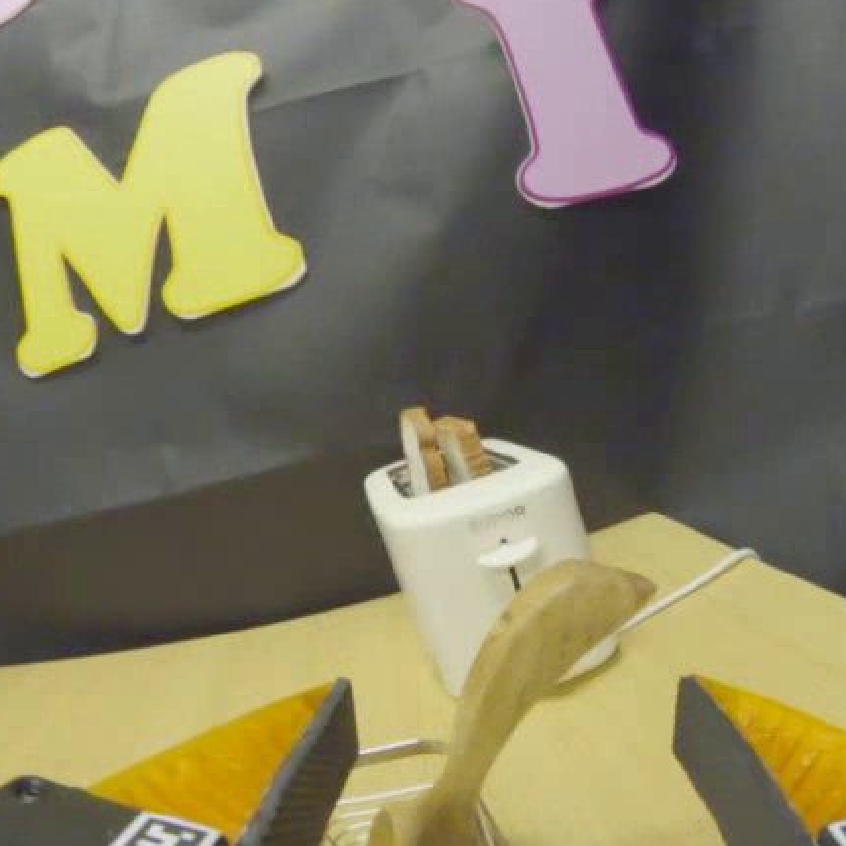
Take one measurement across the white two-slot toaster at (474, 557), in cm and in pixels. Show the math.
Real size ≈ 12.5 cm
Edges: (400, 586), (582, 516)
Size in pixels = √((582 - 400)² + (586 - 516)²) = 195 px
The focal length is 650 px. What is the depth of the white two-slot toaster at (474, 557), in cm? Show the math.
Distance = focal length · real size / size in pixels = 650 · 12.5 / 195 = 41.7 cm
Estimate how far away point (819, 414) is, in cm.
61.1
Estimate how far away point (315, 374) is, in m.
0.575
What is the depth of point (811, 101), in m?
0.538
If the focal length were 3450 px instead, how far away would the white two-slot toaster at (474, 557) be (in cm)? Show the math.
Distance = focal length · real size / size in pixels = 3450 · 12.5 / 195 = 221.2 cm
